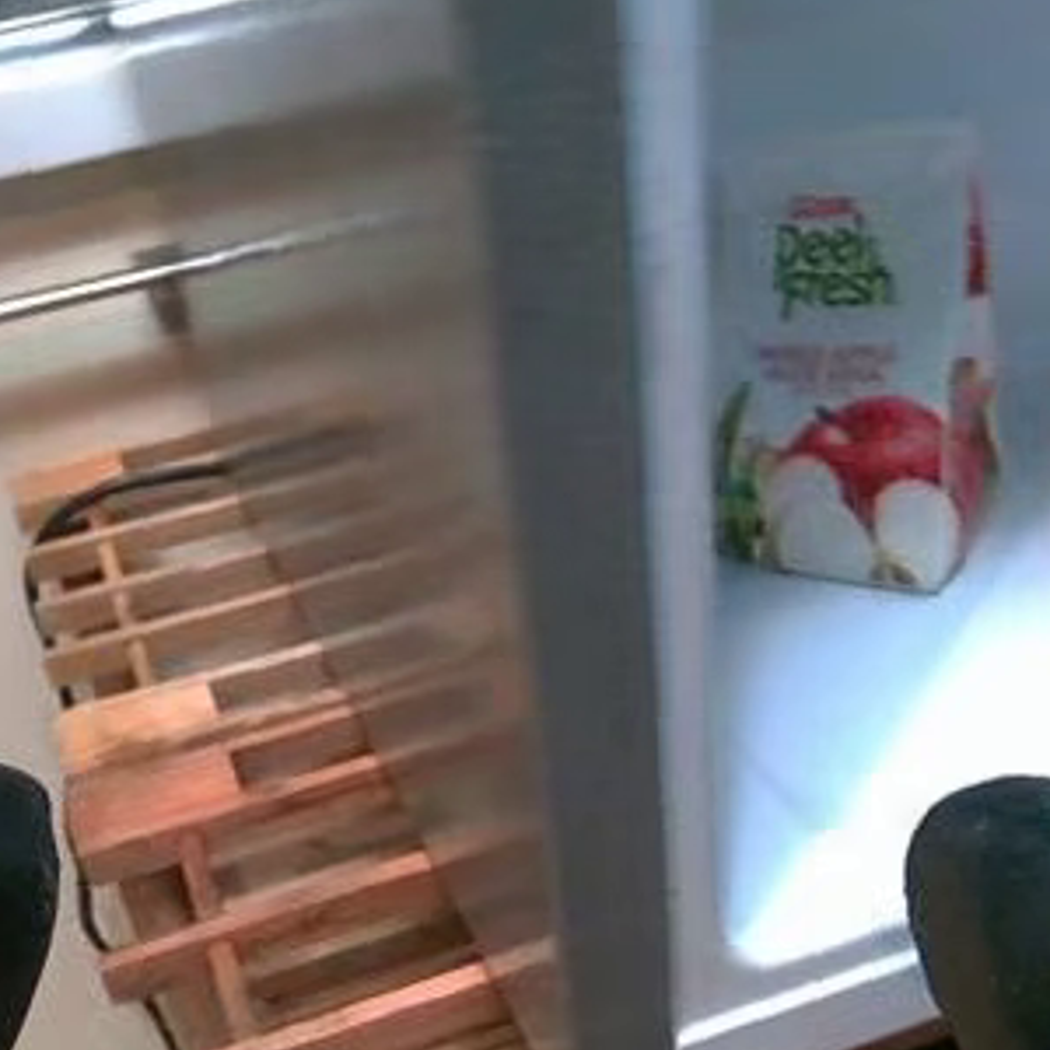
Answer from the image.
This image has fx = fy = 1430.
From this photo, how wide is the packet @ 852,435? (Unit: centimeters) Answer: 6.2 centimetres
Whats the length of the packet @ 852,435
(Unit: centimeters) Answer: 11.4 centimetres
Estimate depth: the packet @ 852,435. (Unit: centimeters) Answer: 36.2 centimetres
